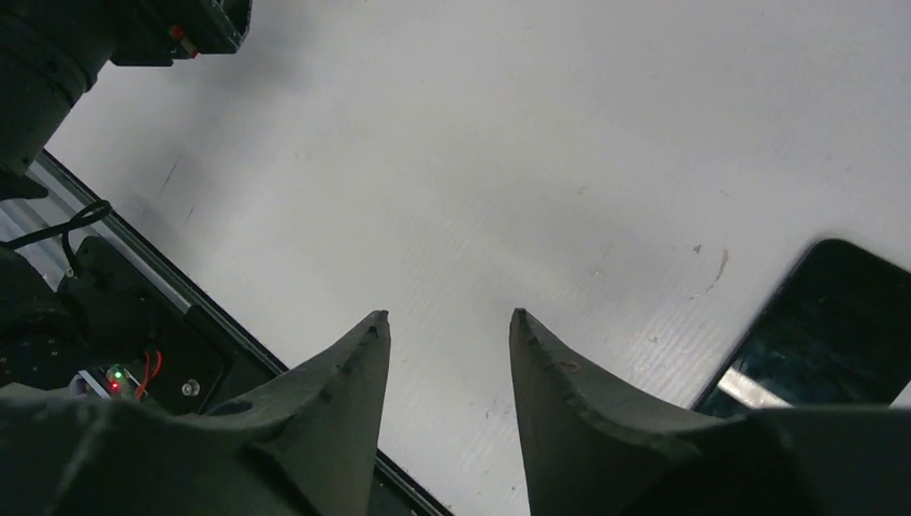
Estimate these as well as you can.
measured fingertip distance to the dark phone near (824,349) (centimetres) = 24
